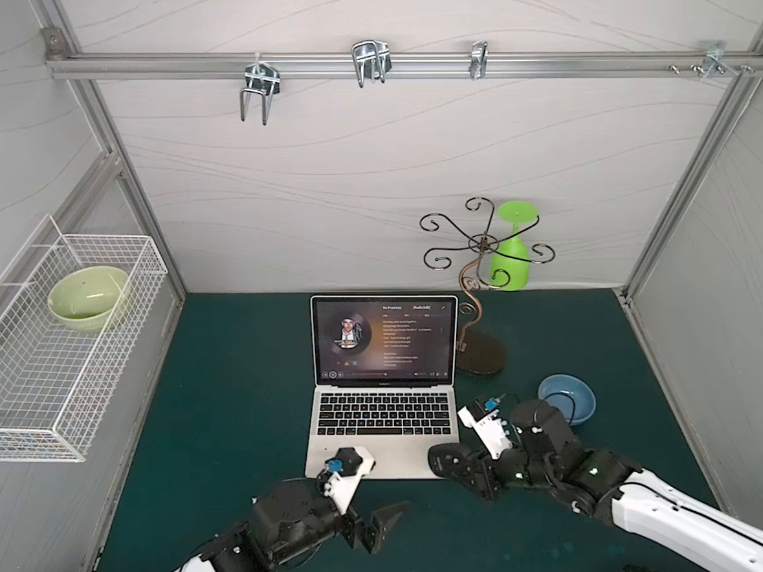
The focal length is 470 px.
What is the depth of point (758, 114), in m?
0.864
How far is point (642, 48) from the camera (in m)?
0.832
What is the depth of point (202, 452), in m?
0.941
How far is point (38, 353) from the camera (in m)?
0.710
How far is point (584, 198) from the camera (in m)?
1.074
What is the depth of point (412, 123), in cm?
93.0
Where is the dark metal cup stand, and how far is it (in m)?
(480, 354), 1.106 m
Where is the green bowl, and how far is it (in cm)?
(83, 299), 74.9 cm
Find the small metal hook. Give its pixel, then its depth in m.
(478, 59), 0.806 m
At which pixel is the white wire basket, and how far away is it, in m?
(37, 367), 0.699 m
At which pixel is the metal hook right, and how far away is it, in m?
(714, 60), 0.784 m
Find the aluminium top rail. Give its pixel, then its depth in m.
(60, 65), 0.785 m
